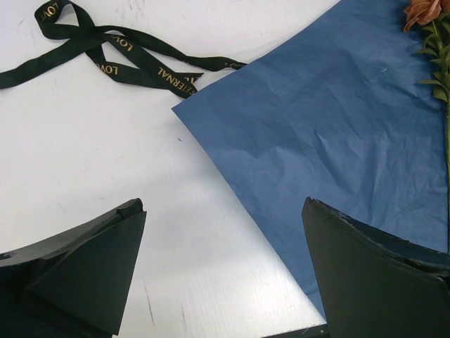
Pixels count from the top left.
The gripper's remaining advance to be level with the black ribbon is 30.4 cm.
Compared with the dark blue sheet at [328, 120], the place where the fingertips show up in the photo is lower.
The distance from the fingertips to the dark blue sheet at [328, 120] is 24.8 cm.
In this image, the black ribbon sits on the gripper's left.
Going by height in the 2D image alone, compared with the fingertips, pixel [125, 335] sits lower.
